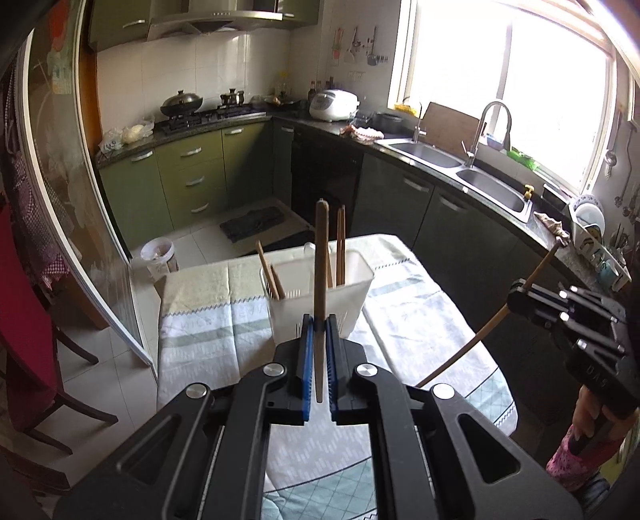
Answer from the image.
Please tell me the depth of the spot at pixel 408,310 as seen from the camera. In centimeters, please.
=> About 47 centimetres.
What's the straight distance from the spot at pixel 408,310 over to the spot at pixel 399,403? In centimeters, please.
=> 44 centimetres
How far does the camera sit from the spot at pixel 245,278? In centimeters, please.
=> About 50 centimetres from the camera.
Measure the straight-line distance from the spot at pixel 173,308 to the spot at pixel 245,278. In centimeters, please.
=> Around 17 centimetres.
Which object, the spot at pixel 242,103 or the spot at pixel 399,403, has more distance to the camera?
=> The spot at pixel 242,103, I'd say.
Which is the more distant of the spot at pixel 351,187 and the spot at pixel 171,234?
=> The spot at pixel 171,234, by depth.
